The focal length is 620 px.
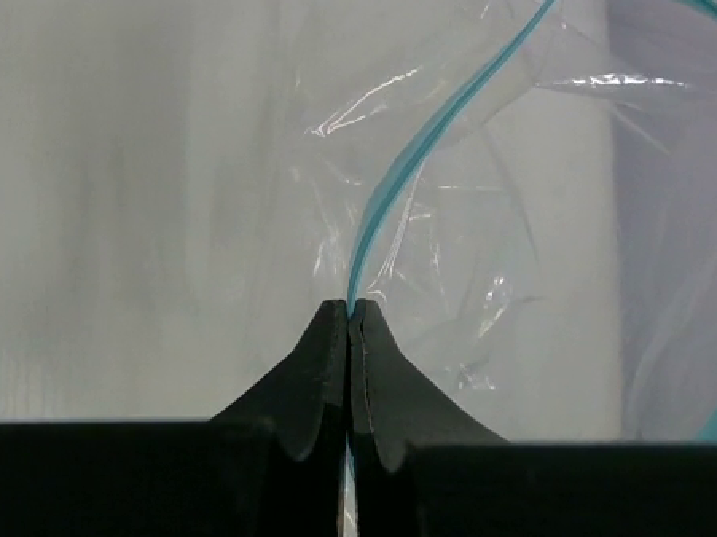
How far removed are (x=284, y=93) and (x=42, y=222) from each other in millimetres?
146

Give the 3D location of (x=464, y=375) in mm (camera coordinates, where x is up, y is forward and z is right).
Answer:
(-76, 454, 76)

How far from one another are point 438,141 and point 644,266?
411 millimetres

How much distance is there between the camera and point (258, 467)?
0.039 m

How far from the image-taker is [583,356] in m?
0.629

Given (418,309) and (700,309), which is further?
(700,309)

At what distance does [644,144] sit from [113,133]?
0.647 m

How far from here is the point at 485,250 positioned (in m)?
0.486

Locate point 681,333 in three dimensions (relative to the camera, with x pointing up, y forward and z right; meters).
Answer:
(-0.073, 0.710, 0.364)

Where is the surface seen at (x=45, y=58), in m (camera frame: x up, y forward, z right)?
(0.080, 0.229, -0.119)

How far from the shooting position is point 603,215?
0.694 m

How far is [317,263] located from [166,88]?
122 mm

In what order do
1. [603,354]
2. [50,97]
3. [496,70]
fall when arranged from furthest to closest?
[603,354] > [496,70] > [50,97]

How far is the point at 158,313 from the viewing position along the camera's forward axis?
0.266 meters

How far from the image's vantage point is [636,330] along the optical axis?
28.97 inches

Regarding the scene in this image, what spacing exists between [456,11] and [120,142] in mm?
311

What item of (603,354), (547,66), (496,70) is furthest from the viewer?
(603,354)

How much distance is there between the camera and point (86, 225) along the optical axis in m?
0.241

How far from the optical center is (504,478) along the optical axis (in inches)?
1.29

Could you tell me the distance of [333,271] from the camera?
0.351 m

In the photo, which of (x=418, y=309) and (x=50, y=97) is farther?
(x=418, y=309)

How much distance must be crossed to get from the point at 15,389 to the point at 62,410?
0.020 metres

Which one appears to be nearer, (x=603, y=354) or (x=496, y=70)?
(x=496, y=70)
